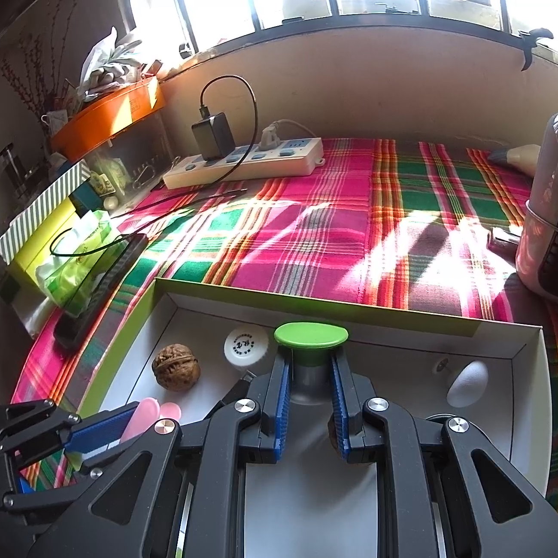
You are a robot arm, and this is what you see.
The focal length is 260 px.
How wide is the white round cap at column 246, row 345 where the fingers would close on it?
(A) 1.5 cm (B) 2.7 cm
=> (B)
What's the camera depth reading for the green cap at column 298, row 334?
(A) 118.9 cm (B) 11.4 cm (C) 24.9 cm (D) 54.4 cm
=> (B)
